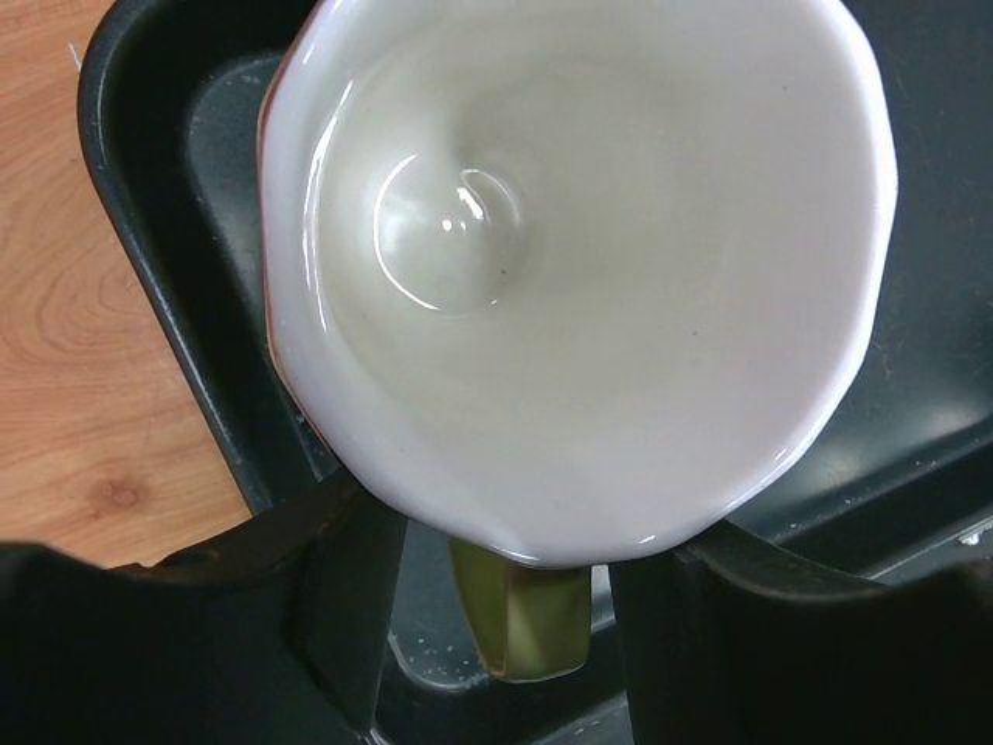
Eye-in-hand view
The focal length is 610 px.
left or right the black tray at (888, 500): Right.
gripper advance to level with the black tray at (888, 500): 4 centimeters.
